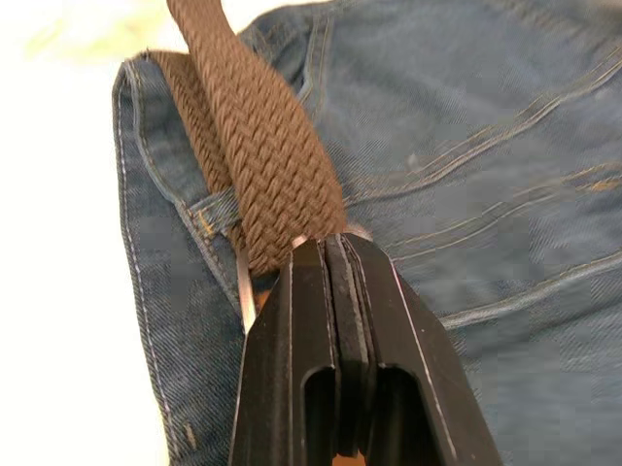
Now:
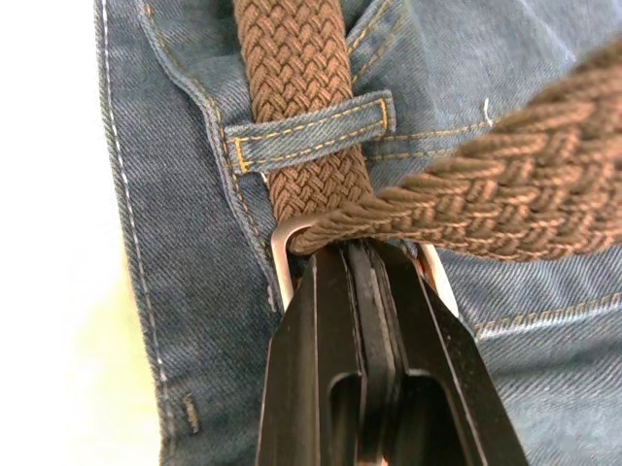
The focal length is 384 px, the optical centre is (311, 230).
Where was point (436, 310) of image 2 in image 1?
on the gripper
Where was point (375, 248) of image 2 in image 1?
on the gripper
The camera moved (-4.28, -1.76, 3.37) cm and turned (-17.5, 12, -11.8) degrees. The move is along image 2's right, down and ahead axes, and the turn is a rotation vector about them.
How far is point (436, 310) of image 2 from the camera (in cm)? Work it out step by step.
Same point in image 1: it moves with the camera, so can't triangulate
Depth ≈ 6.5 cm
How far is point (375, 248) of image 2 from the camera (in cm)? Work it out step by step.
Same point in image 1: it moves with the camera, so can't triangulate
Depth ≈ 7.6 cm
